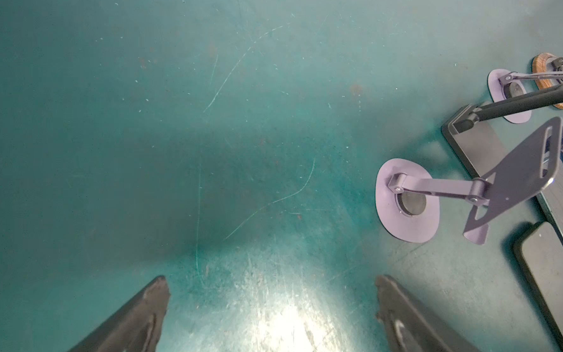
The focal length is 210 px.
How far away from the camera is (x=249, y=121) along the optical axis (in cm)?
20.0

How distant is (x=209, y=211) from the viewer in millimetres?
175

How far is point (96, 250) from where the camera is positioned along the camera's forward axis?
14.8cm

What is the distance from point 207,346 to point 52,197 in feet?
0.491

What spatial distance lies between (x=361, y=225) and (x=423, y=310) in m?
0.145

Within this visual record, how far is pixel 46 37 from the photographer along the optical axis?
0.528 feet

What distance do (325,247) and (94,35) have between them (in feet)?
0.869

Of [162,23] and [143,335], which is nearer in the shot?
[143,335]

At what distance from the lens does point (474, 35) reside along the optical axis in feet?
1.115

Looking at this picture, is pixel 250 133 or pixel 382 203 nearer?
pixel 250 133

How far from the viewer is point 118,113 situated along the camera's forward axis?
16.8 centimetres

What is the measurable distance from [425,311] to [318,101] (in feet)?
0.634

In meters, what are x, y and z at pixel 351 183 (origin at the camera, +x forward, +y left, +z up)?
(0.222, -0.070, -0.007)

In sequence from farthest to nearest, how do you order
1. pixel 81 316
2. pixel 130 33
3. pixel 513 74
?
1. pixel 513 74
2. pixel 130 33
3. pixel 81 316

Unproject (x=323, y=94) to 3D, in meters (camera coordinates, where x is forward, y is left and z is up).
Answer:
(0.232, -0.045, 0.083)

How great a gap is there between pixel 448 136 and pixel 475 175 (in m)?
0.054

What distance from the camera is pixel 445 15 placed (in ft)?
1.075

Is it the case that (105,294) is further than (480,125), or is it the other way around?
(480,125)

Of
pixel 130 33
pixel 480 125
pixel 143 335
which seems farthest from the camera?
pixel 480 125

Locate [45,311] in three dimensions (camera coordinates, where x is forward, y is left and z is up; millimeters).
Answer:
(134, 153, -82)

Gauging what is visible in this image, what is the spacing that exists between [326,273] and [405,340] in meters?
0.114

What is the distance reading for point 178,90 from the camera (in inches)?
7.30

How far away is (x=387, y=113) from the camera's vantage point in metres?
0.255
